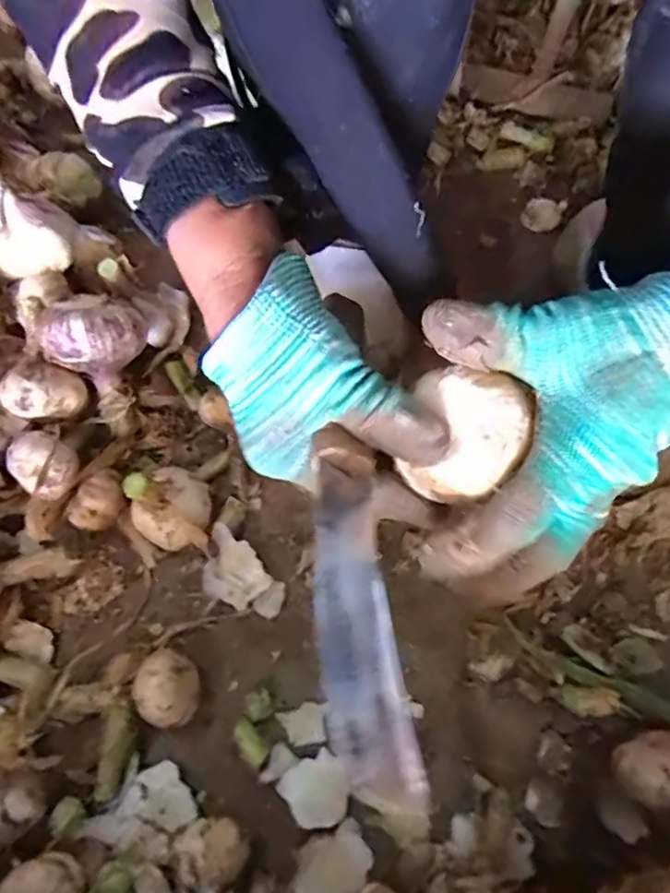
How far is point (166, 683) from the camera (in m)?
0.342
